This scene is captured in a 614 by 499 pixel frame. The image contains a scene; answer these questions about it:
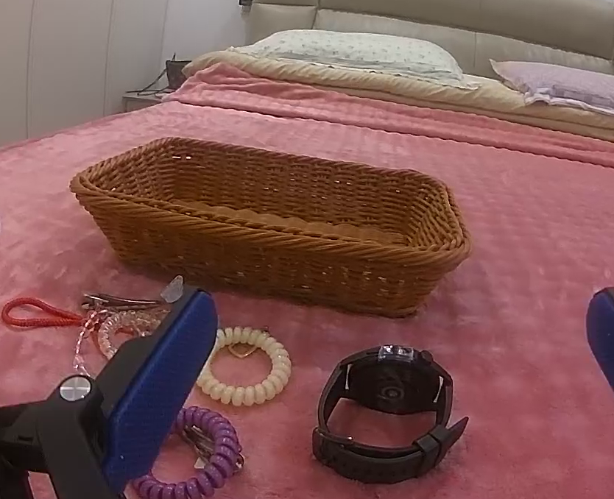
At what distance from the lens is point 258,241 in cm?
27.2

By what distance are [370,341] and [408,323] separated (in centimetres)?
3.5

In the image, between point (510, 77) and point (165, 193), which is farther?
point (510, 77)

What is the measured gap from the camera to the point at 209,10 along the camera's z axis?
192.4 centimetres

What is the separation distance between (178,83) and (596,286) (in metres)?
2.031

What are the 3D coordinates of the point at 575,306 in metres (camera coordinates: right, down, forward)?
(0.210, 0.054, 0.318)

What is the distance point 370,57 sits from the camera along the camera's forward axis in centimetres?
123.7

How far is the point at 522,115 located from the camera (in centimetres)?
113.3

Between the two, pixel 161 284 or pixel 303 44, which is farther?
pixel 303 44

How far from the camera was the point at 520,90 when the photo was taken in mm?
1189

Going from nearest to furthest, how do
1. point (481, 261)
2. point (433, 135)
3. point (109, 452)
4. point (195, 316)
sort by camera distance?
1. point (109, 452)
2. point (195, 316)
3. point (481, 261)
4. point (433, 135)

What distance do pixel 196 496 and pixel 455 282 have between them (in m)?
0.265

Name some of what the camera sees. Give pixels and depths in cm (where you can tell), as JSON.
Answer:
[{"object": "black watch", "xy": [386, 410], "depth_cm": 22.1}, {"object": "cream spiral hair tie", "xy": [246, 366]}, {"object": "brown wicker basket", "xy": [269, 226]}, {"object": "purple spiral hair tie", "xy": [195, 458]}]

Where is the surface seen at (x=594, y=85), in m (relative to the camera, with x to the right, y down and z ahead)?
(0.882, -0.494, 1.134)

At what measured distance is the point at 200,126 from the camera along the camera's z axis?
841mm

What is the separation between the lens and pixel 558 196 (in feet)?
2.053

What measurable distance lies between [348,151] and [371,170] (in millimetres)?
358

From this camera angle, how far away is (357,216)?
42.9 centimetres
